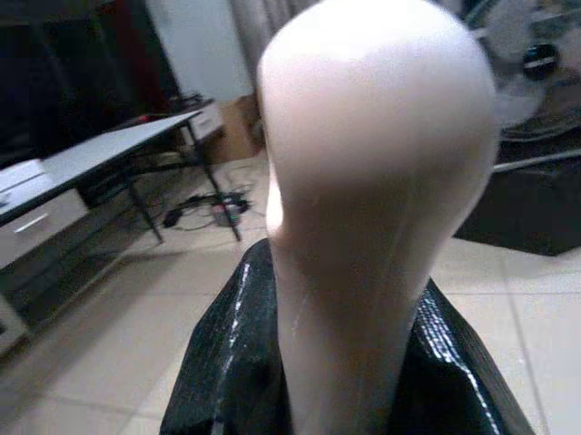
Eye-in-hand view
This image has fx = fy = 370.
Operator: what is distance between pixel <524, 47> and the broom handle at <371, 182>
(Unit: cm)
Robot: Approximately 116.5cm.
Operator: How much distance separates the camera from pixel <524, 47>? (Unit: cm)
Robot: About 95.1cm.
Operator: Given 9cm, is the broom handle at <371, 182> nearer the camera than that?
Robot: yes
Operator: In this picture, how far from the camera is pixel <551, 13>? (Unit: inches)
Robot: About 36.3in.
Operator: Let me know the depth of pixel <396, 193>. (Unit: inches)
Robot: Its depth is about 1.9in.
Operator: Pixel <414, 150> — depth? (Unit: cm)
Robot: Depth: 4.6cm.
